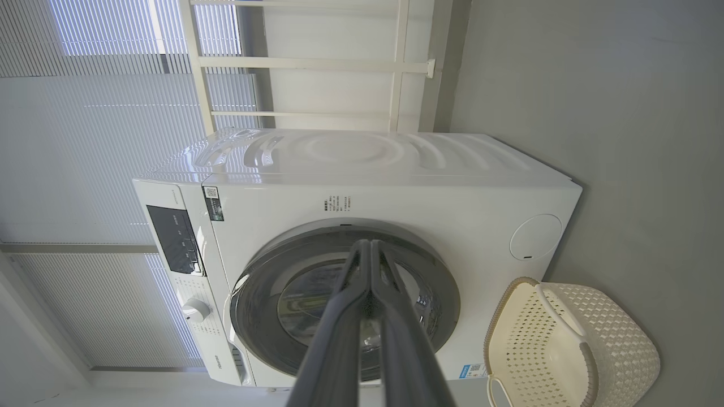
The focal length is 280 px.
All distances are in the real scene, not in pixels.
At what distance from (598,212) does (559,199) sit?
0.216 ft

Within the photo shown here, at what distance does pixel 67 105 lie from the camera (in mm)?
1238

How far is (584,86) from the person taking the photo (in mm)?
502

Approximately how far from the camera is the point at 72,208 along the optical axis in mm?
1471

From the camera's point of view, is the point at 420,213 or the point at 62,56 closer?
the point at 420,213

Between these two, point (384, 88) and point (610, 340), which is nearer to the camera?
point (610, 340)

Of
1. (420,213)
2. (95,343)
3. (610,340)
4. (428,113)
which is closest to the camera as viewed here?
(610,340)

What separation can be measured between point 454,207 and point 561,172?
10.00 inches

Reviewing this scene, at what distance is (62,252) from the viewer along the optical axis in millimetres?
1604

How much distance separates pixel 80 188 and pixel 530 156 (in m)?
2.032

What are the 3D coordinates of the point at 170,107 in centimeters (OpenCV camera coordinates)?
(-88.0, -43.0, 127.1)

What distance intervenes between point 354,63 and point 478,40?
438mm

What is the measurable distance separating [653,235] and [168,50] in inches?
64.18

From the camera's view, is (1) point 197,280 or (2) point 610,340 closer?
(2) point 610,340

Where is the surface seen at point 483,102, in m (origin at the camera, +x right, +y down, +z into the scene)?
(0.383, -0.311, 0.881)

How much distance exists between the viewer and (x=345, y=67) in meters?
1.069

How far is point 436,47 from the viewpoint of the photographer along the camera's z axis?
101.5 cm

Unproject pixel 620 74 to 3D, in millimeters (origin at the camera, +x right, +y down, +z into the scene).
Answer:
(409, -200, 427)

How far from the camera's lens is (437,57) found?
1.022 metres

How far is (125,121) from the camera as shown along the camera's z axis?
128.7cm

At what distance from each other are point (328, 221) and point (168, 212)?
0.268 meters

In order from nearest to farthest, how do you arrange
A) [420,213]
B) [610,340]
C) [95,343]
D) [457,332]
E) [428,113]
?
1. [610,340]
2. [420,213]
3. [457,332]
4. [428,113]
5. [95,343]

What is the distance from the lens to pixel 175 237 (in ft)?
1.614
